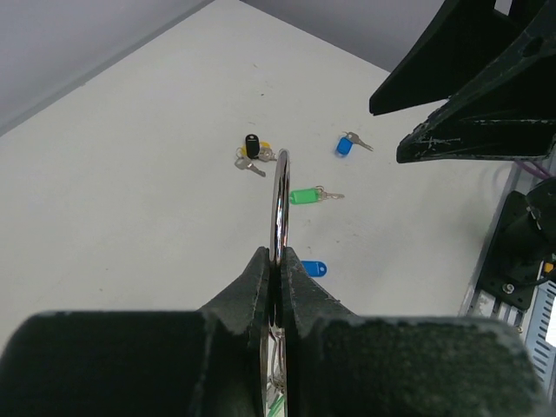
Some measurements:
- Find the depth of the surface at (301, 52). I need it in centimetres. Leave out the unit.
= 69.7
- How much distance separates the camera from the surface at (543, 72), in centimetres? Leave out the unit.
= 16.0
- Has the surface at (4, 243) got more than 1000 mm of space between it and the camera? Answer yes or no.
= No.
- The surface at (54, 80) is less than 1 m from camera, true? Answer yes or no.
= Yes.
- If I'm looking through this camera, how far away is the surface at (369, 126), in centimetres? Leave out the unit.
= 60.9
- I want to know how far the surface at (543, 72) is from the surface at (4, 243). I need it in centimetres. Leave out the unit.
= 56.8
